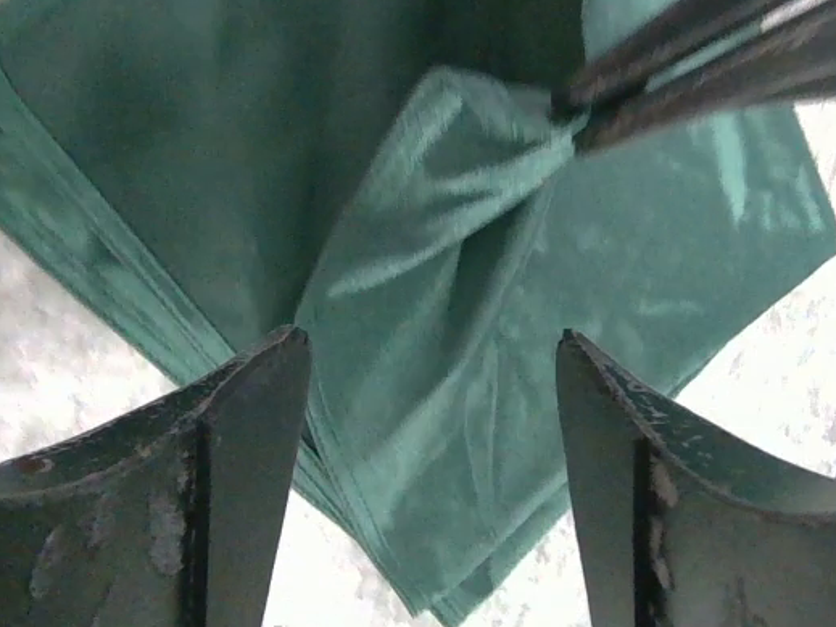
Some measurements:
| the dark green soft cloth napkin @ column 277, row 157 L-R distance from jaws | 0.050 m left. |
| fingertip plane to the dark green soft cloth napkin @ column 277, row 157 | 0.076 m. |
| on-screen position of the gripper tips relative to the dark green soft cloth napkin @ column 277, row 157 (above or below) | Below. |
